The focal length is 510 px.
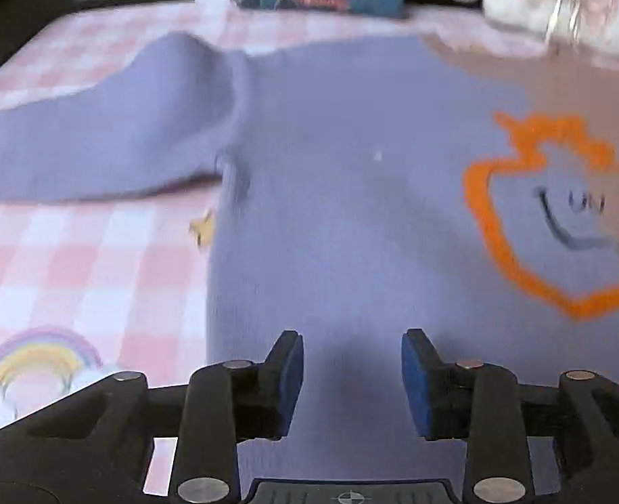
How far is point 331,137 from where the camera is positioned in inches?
11.25

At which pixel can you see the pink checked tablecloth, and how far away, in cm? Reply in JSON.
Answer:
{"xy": [13, 267], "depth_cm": 23.6}

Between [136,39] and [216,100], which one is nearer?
[216,100]

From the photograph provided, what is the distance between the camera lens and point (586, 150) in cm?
28.4

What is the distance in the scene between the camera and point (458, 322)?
190 mm

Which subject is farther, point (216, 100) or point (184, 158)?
point (216, 100)

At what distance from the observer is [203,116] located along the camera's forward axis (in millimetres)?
299

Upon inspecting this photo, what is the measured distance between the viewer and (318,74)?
0.341 meters

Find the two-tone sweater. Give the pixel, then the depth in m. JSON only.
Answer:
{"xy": [366, 186], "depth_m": 0.253}

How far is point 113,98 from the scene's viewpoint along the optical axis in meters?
0.314

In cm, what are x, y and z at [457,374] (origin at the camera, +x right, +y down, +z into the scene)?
(3.1, 2.6, 10.1)

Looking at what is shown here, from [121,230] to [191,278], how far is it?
5.3 cm

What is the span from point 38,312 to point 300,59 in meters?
0.255

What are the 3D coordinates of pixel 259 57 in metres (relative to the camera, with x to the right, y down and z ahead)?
(-0.039, -0.144, 0.357)

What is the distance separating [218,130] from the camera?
29.3 centimetres

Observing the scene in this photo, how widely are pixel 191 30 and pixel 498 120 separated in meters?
0.292

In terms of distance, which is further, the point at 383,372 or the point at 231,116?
the point at 231,116

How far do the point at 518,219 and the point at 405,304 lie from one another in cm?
8.8

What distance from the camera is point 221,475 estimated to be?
2.62 inches
